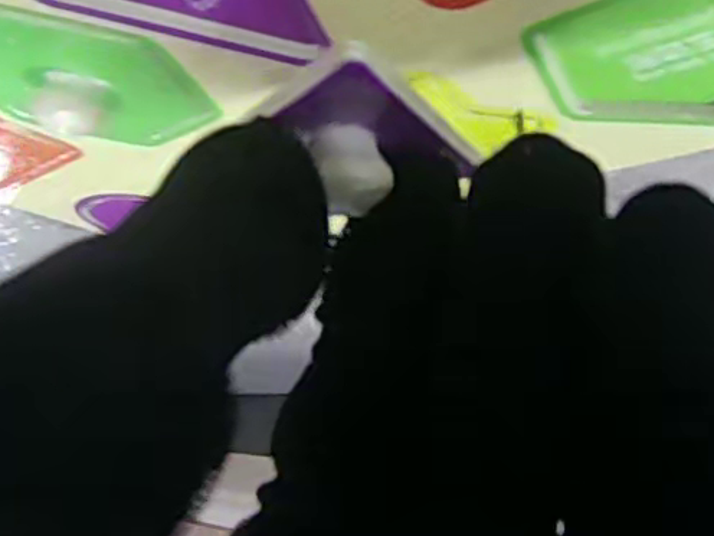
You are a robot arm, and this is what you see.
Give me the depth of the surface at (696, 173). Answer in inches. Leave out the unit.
7.3
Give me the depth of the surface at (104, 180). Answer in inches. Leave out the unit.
8.3
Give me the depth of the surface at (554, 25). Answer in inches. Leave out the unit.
5.0
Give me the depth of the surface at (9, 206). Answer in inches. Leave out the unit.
9.5
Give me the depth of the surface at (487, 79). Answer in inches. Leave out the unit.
5.7
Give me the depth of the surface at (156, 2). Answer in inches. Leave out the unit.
5.3
